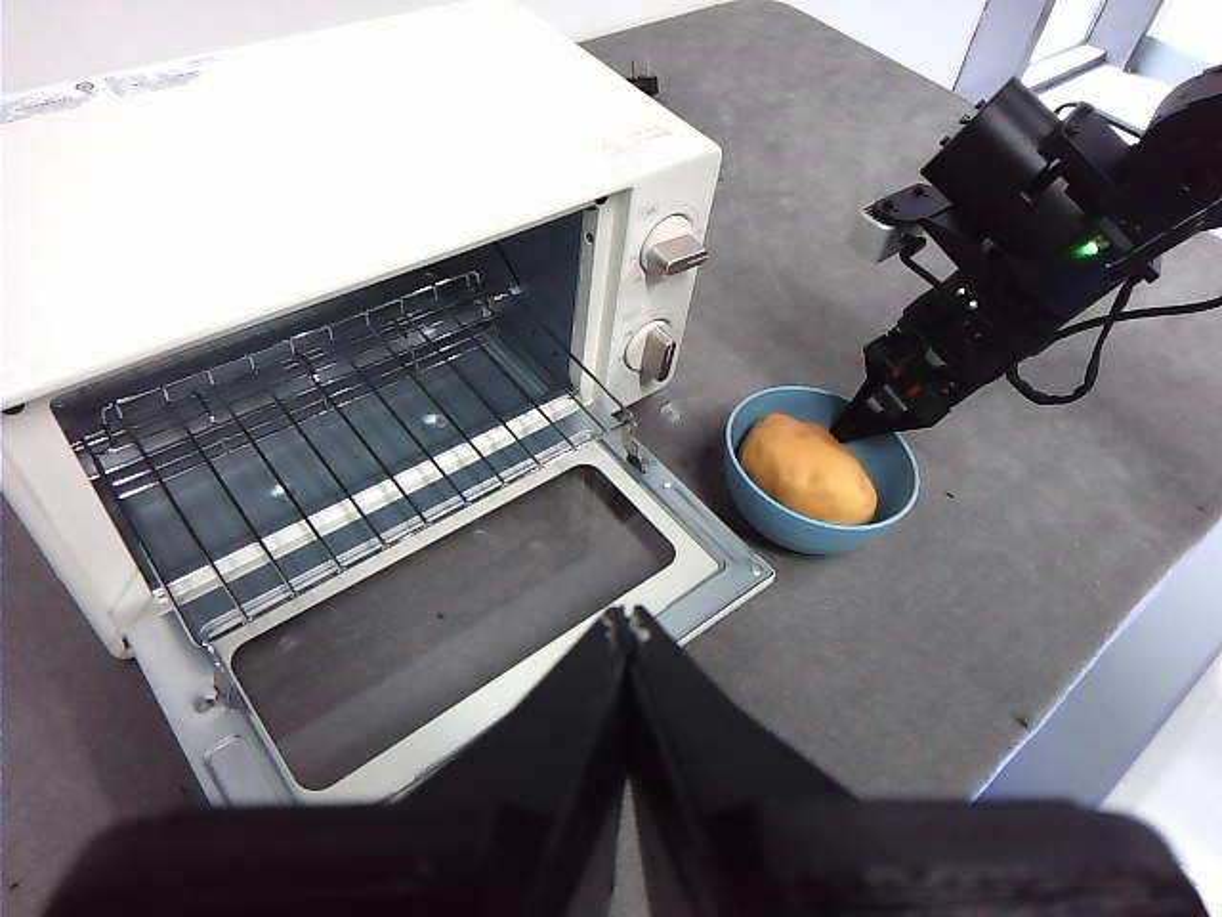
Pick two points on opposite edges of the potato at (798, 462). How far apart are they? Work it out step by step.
Physical span ≈ 9.2 cm
Edge pixels: (749, 430), (873, 512)
Span in the image = √((873 - 749)² + (512 - 430)²) = 149 px
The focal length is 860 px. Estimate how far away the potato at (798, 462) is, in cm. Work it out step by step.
Distance from the camera = focal length · physical span / span in the image = 860 · 9.2 / 149 = 53.1 cm
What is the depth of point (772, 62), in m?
0.989
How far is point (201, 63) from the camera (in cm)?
45.4
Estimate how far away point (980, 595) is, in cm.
54.1
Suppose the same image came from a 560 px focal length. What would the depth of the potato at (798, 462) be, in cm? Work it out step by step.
Distance from the camera = focal length · physical span / span in the image = 560 · 9.2 / 149 = 34.6 cm
